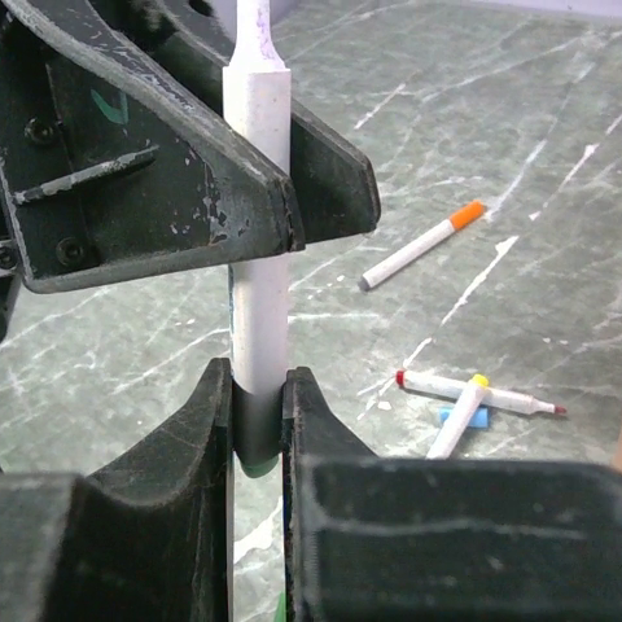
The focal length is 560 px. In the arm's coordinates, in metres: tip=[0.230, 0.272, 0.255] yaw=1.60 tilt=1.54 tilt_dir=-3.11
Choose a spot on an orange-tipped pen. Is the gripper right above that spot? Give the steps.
Orange-tipped pen: at (419, 246)
Going straight down, the gripper lands at: (424, 585)
Error right in the picture ≈ 0.034 m
Error up in the picture ≈ 0.254 m
Picture right, in the arm's axes = (cos(yaw), sin(yaw)) = (cos(1.60), sin(1.60)) = (-0.029, 1.000)
Picture up, in the arm's axes = (-sin(yaw), cos(yaw)) = (-1.000, -0.029)
Move = error right · picture right + error up · picture up = 0.034 · (-0.029, 1.000) + 0.254 · (-1.000, -0.029) = (-0.255, 0.027) m
Target = tip + move = (0.230, 0.272) + (-0.255, 0.027) = (-0.025, 0.299) m
Distance to move = √((-0.255)² + 0.027²) = 0.256 m
Lined up (within 0.02 m)? 0.256 ≥ 0.02, so no
